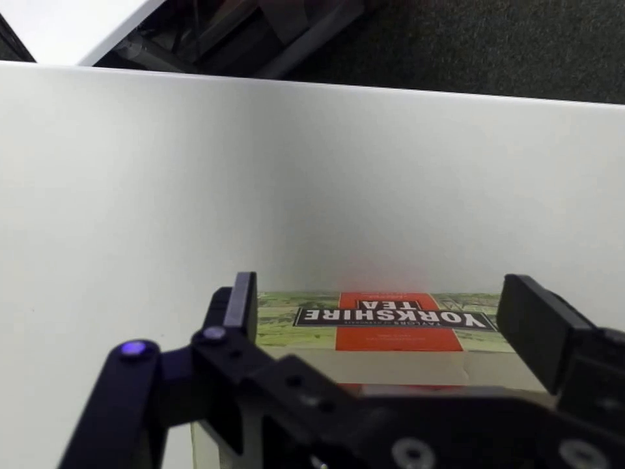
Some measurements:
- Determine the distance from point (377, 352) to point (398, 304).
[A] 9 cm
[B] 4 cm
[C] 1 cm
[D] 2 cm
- A
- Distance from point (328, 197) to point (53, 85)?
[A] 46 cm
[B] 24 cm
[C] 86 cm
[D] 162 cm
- B
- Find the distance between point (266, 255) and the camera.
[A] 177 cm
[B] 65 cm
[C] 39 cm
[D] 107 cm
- C
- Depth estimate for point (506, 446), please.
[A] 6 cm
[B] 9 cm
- B
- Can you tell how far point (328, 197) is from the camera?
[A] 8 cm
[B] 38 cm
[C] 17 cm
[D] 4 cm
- B
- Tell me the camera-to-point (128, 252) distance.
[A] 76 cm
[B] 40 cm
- B
